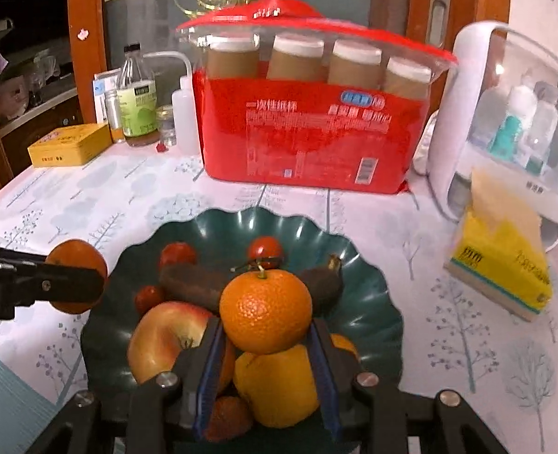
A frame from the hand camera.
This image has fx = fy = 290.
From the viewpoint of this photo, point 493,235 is 23.1 cm away.
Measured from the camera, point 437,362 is 18.8 cm away.
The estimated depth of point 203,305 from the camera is 18.4 cm.
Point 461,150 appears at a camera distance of 28.2 cm.
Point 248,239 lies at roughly 27.0 cm from the camera.
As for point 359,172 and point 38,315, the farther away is point 359,172.
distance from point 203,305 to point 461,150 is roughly 32.5 cm
